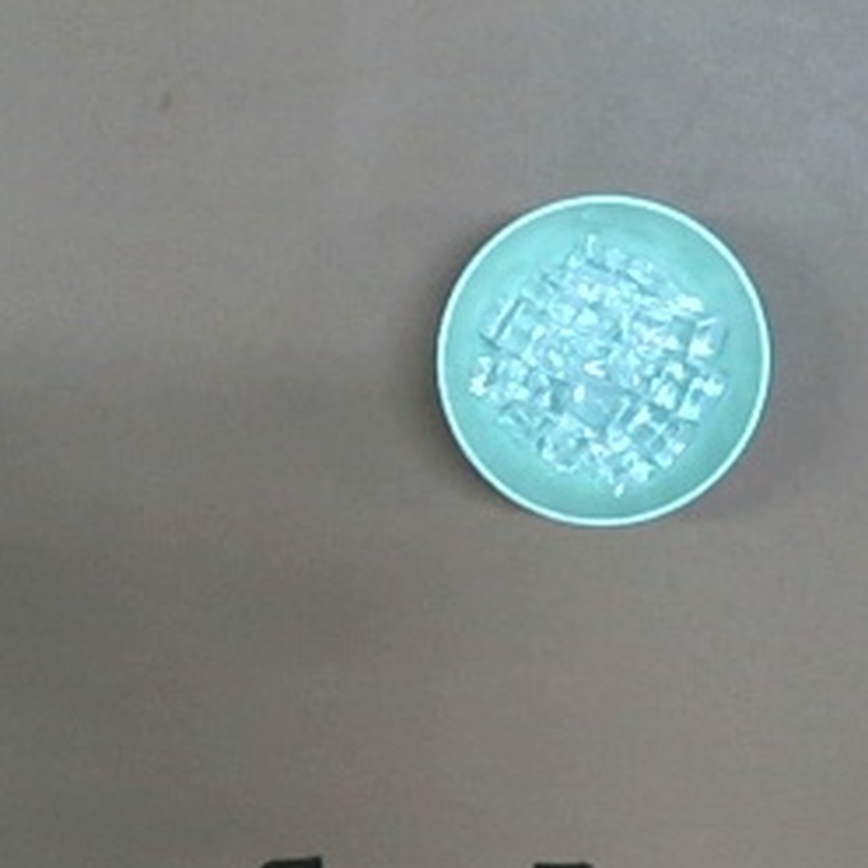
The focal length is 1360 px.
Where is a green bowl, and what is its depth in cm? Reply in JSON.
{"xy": [533, 243], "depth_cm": 57.3}
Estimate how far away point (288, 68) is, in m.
0.588
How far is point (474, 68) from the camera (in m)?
0.587
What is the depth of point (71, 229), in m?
0.600
